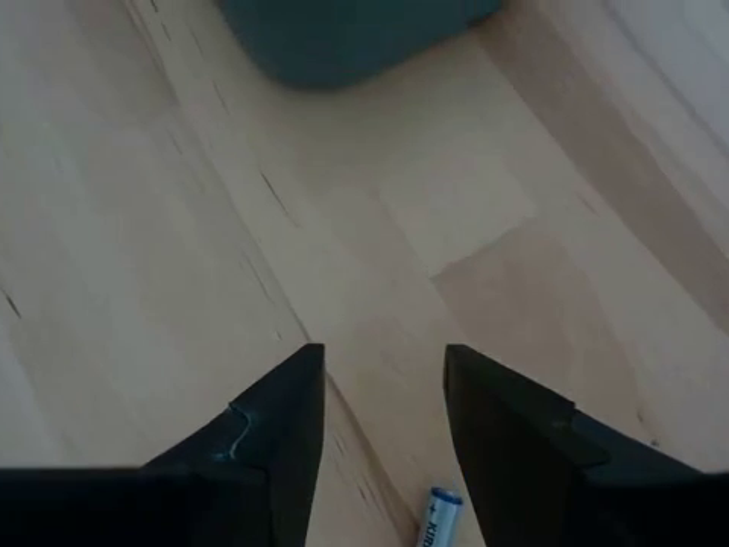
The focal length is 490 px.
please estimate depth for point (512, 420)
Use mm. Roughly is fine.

74

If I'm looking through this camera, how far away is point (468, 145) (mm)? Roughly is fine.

182

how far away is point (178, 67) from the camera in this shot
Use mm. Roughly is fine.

186

